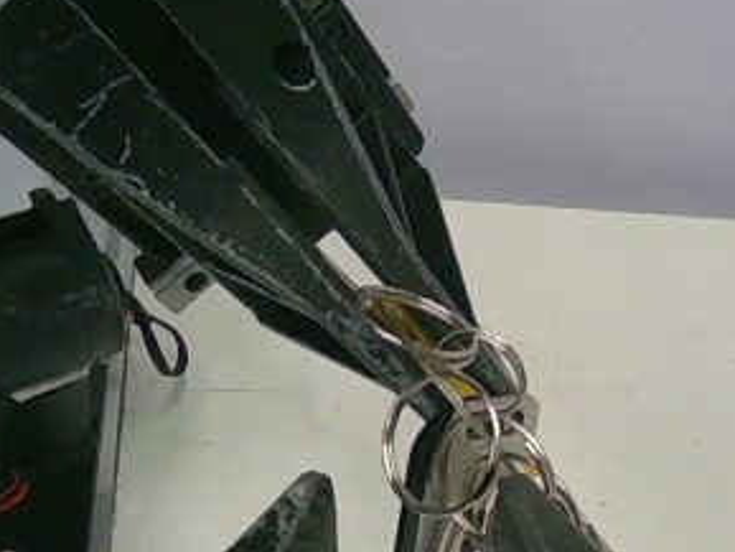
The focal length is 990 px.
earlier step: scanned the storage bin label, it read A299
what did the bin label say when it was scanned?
it said A299
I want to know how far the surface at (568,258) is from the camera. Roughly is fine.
Roughly 734 millimeters from the viewpoint.
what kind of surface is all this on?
it looks like a plain, off-white flat surface with a greyish area behind it.
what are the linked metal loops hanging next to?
the tip of the scuffed dark gripper-like part
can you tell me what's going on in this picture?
a close-up shows a scratched dark mechanical gripper with a bunch of linked silver rings at its tip, over a pale surface.
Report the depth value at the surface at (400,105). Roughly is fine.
About 234 millimeters from the camera.
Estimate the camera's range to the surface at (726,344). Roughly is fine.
682 millimeters or so.
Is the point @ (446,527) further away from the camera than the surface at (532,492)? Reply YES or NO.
YES
